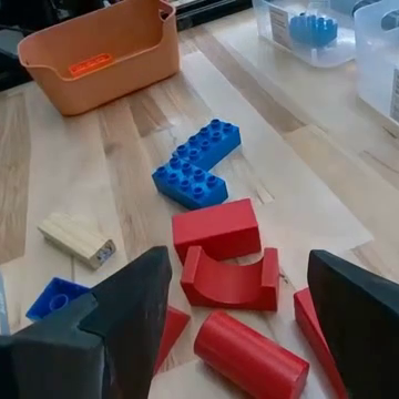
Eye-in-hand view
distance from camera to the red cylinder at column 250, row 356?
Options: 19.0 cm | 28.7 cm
19.0 cm
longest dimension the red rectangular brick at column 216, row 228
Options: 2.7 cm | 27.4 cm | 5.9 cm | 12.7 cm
5.9 cm
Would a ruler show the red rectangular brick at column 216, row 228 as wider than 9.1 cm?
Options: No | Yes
No
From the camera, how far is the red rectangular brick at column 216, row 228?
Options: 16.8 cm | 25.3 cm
25.3 cm
